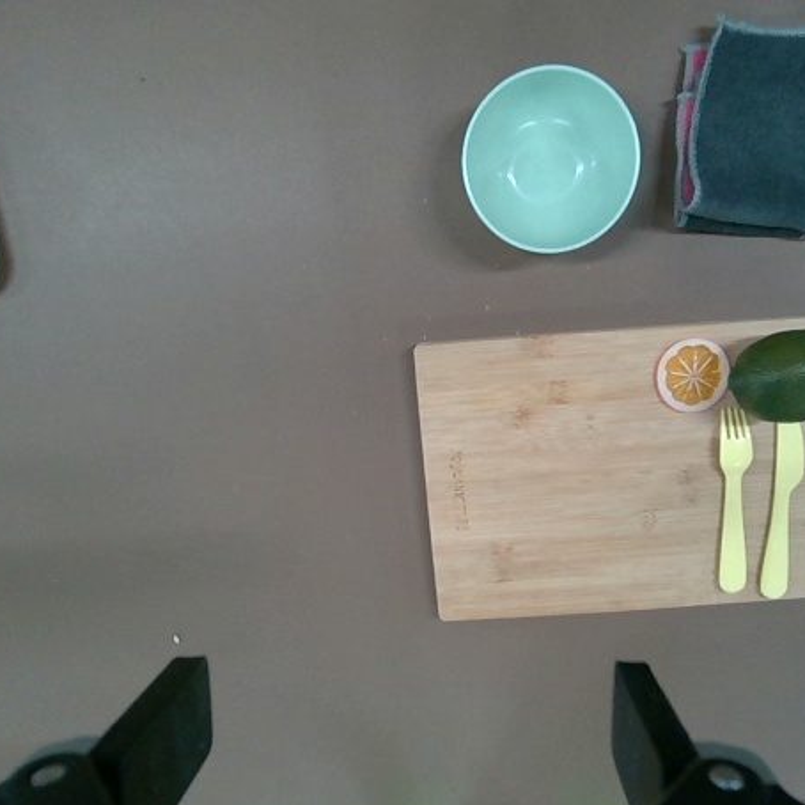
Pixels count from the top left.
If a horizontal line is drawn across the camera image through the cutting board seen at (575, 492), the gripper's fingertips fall below it.
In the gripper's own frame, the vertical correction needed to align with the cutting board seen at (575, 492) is 0.038m down.
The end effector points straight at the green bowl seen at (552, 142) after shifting 0.078m right and 0.226m up.
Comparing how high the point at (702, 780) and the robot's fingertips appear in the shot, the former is lower.
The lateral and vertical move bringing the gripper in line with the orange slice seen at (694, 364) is 0.192m right and 0.066m up.
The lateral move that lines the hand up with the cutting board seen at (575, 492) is 0.106m right.
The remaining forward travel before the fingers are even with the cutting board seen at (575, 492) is 0.394m.
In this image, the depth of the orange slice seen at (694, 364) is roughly 0.529m.
